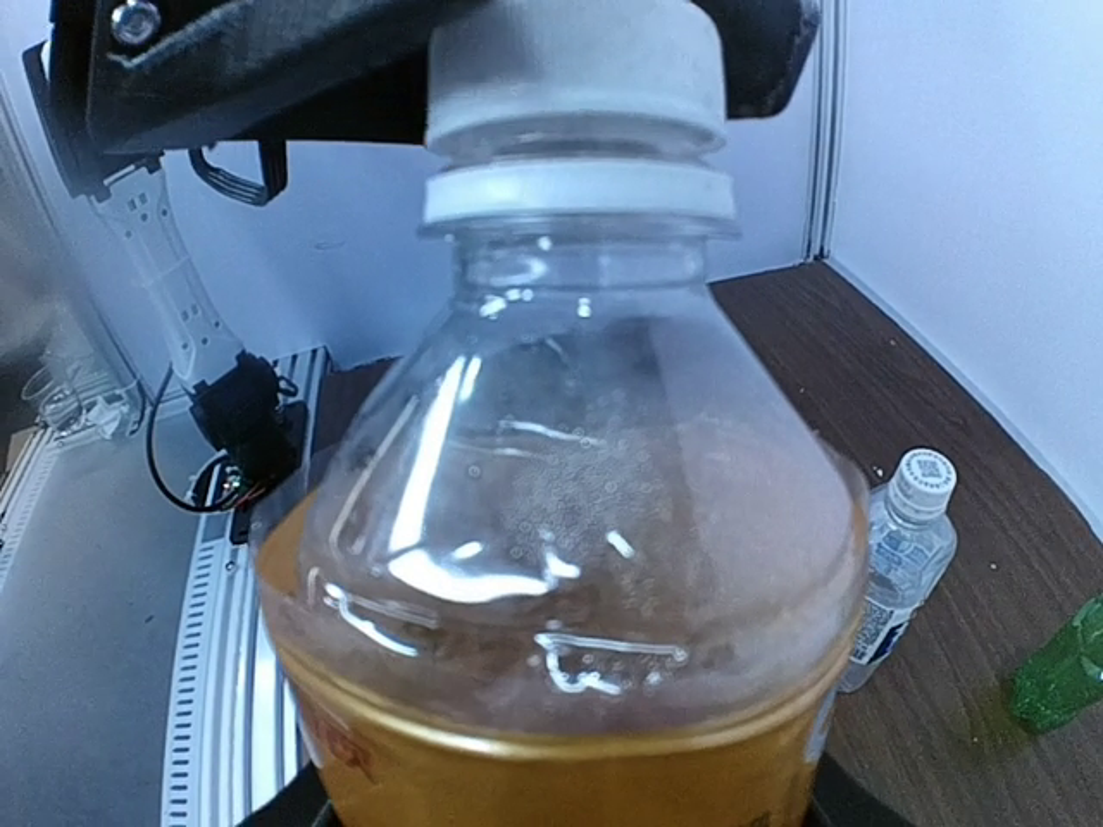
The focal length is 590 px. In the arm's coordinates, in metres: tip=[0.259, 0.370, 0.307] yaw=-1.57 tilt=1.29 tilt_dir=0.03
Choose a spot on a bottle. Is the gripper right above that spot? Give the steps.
Bottle: pixel (914, 538)
Going straight down, the gripper lands: below the picture
Gap right in the picture ≈ 0.159 m
Gap up in the picture ≈ 0.111 m
Picture right, in the arm's axes = (cos(yaw), sin(yaw)) = (cos(-1.57), sin(-1.57)) = (0.001, -1.000)
Picture up, in the arm's axes = (-sin(yaw), cos(yaw)) = (1.000, 0.001)
Move = gap right * picture right + gap up * picture up = 0.159 * (0.001, -1.000) + 0.111 * (1.000, 0.001) = (0.111, -0.159) m
New position = tip + move = (0.259, 0.370) + (0.111, -0.159) = (0.370, 0.211) m
Length of the move = sqrt(0.111^2 + (-0.159)^2) = 0.194 m
Lined up (within 0.02 m)? 0.194 >= 0.02, so no
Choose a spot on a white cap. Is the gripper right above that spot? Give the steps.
White cap: pixel (924, 481)
Going straight down, the gripper lands: below the picture
Gap right in the picture ≈ 0.156 m
Gap up in the picture ≈ 0.118 m
Picture right, in the arm's axes = (cos(yaw), sin(yaw)) = (cos(-1.57), sin(-1.57)) = (0.001, -1.000)
Picture up, in the arm's axes = (-sin(yaw), cos(yaw)) = (1.000, 0.001)
Move = gap right * picture right + gap up * picture up = 0.156 * (0.001, -1.000) + 0.118 * (1.000, 0.001) = (0.118, -0.156) m
New position = tip + move = (0.259, 0.370) + (0.118, -0.156) = (0.377, 0.214) m
Length of the move = sqrt(0.118^2 + (-0.156)^2) = 0.196 m
Lined up (within 0.02 m)? 0.196 >= 0.02, so no
